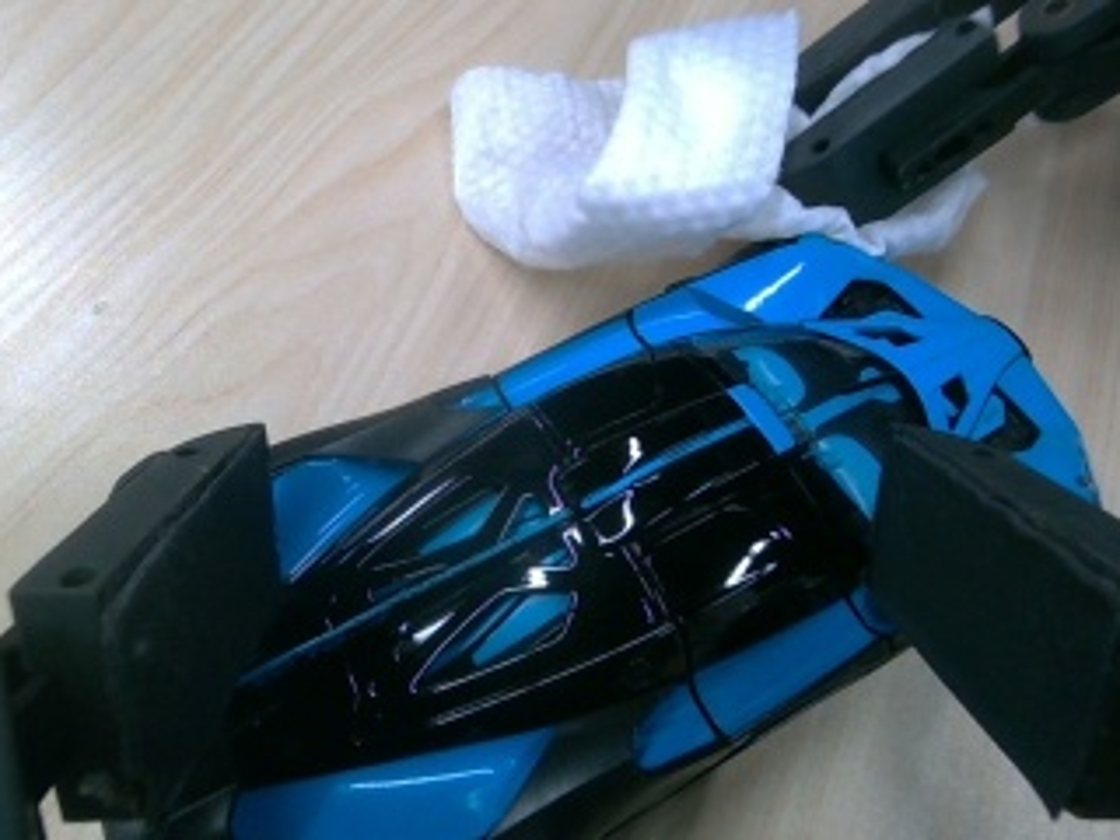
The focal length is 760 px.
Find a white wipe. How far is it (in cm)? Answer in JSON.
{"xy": [617, 169], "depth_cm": 12.6}
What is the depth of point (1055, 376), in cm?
14.7
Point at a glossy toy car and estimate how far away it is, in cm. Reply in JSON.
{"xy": [568, 533], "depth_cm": 9.4}
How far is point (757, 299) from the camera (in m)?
0.126
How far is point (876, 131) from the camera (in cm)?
12.6
